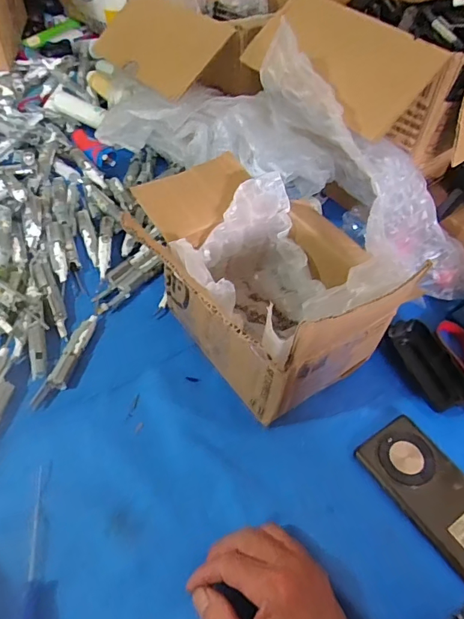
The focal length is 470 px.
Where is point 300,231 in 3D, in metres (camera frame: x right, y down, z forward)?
(0.077, -0.088, 0.533)

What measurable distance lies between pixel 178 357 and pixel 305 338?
0.19 m

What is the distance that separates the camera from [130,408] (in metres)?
0.48

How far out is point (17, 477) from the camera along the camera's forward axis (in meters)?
0.43

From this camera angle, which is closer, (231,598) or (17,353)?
(231,598)

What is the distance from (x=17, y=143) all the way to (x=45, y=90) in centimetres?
17.3

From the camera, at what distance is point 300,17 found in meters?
0.52

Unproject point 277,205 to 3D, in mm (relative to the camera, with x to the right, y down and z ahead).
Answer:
(53, -120, 543)

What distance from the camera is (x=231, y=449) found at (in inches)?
17.81

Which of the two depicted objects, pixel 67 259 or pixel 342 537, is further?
pixel 67 259

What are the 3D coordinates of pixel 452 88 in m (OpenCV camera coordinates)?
(0.224, -0.224, 0.477)

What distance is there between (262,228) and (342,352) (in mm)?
187

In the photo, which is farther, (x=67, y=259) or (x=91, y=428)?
(x=67, y=259)

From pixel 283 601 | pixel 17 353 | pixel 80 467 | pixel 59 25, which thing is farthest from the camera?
pixel 59 25

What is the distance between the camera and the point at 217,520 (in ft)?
1.36

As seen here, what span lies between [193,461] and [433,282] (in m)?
0.35

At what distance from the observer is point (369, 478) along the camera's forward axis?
443mm

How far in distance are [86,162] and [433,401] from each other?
0.57m

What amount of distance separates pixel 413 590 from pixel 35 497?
333mm

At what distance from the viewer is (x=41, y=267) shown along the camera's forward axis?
0.56 metres

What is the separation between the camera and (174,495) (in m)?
0.42

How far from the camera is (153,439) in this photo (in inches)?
17.94

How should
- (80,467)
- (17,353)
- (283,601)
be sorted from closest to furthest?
(283,601), (80,467), (17,353)
